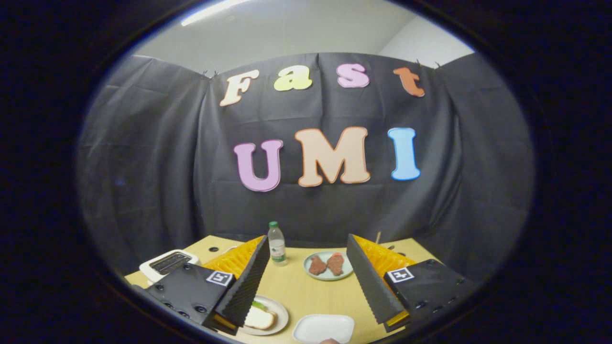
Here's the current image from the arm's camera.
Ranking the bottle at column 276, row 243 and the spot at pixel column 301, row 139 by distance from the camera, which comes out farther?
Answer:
The spot at pixel column 301, row 139 is deeper.
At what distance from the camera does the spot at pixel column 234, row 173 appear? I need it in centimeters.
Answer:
Its depth is about 79.4 cm.
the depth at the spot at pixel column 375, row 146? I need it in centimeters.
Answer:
67.6 cm, roughly.
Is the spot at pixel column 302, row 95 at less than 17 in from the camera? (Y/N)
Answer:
N.
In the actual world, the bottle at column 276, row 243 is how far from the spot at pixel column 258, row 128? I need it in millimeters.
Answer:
It's about 643 mm.
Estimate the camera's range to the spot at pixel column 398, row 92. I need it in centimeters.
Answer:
That's 63.1 cm.
